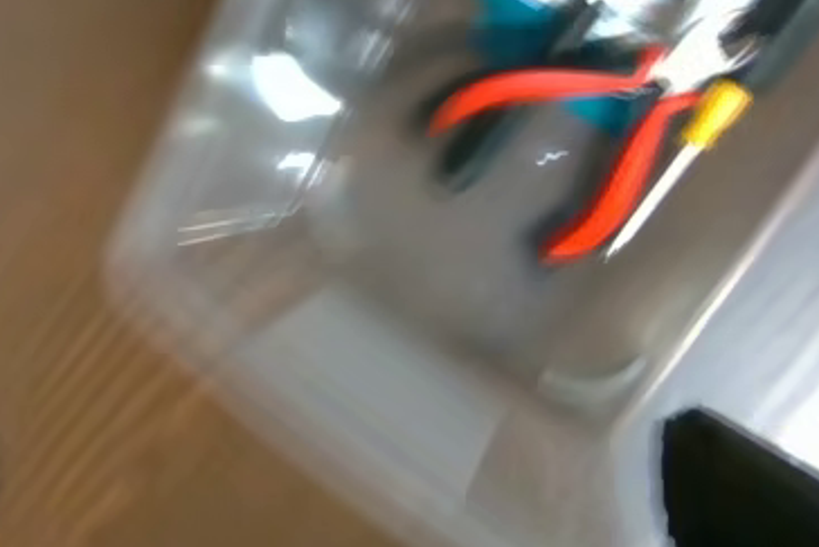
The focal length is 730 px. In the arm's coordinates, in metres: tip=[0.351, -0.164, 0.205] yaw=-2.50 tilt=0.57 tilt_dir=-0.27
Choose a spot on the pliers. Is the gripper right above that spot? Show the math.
Pliers: pixel (673, 70)
Where the gripper would land: (519, 262)
Error right in the image ≈ 0.054 m
Error up in the image ≈ 0.071 m
Image right, in the arm's axes = (cos(yaw), sin(yaw)) = (cos(-2.50), sin(-2.50)) = (-0.801, -0.598)
Image up, in the arm's axes = (-sin(yaw), cos(yaw)) = (0.598, -0.801)
Move = error right * image right + error up * image up = 0.054 * (-0.801, -0.598) + 0.071 * (0.598, -0.801) = (-0.001, -0.089) m
New position = tip + move = (0.351, -0.164) + (-0.001, -0.089) = (0.350, -0.253) m
Length of the move = sqrt((-0.001)^2 + (-0.089)^2) = 0.089 m
Lined up (within 0.02 m)? 0.089 >= 0.02, so no
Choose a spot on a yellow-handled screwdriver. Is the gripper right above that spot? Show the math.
Yellow-handled screwdriver: pixel (723, 104)
Where the gripper would land: (519, 262)
Error right in the image ≈ 0.071 m
Error up in the image ≈ 0.060 m
Image right, in the arm's axes = (cos(yaw), sin(yaw)) = (cos(-2.50), sin(-2.50)) = (-0.801, -0.598)
Image up, in the arm's axes = (-sin(yaw), cos(yaw)) = (0.598, -0.801)
Move = error right * image right + error up * image up = 0.071 * (-0.801, -0.598) + 0.060 * (0.598, -0.801) = (-0.021, -0.091) m
New position = tip + move = (0.351, -0.164) + (-0.021, -0.091) = (0.330, -0.255) m
Length of the move = sqrt((-0.021)^2 + (-0.091)^2) = 0.093 m
Lined up (within 0.02 m)? 0.093 >= 0.02, so no
